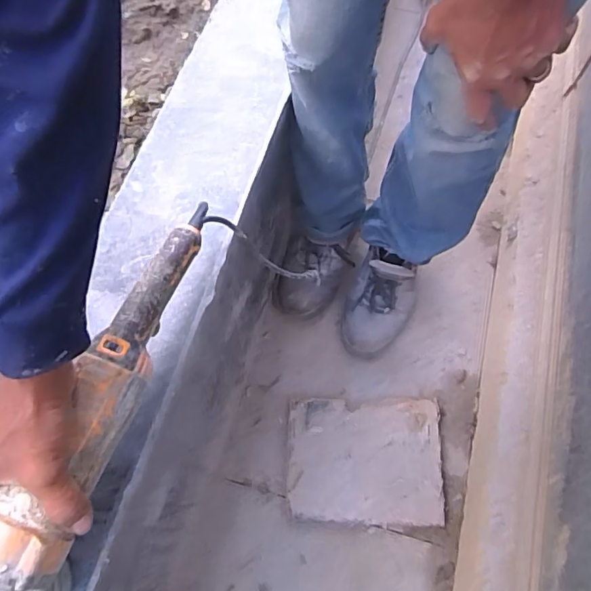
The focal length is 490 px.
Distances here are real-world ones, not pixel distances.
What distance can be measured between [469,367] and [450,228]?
0.265 meters

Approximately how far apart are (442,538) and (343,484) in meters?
0.169

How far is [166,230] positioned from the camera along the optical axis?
1.849 ft

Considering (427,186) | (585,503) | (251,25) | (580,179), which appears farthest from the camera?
(580,179)

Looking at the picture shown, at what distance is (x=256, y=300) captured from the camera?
0.769 m

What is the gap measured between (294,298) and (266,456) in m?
0.275

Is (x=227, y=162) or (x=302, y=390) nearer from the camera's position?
(x=227, y=162)

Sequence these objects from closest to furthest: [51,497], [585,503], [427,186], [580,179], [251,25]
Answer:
[51,497] → [585,503] → [427,186] → [251,25] → [580,179]

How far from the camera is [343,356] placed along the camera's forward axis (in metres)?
0.886

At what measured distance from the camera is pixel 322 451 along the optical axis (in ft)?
2.594

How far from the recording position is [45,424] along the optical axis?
1.132 feet

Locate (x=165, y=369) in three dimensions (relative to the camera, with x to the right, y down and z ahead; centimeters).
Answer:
(-13.1, 7.5, 49.1)

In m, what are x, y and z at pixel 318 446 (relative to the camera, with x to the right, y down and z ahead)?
(0.038, 0.246, 0.794)

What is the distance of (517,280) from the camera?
834 millimetres

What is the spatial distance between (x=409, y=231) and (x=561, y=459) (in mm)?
380

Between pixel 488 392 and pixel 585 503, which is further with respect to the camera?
pixel 488 392

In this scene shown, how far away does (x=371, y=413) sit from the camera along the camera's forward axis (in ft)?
2.662

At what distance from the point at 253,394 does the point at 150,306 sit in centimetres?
46.1

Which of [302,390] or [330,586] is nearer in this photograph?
[330,586]

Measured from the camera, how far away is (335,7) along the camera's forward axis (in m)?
0.470

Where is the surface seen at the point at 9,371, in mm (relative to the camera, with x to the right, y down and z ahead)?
(-190, 50, 325)

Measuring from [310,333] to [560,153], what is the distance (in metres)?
0.564

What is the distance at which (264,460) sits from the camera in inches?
31.62
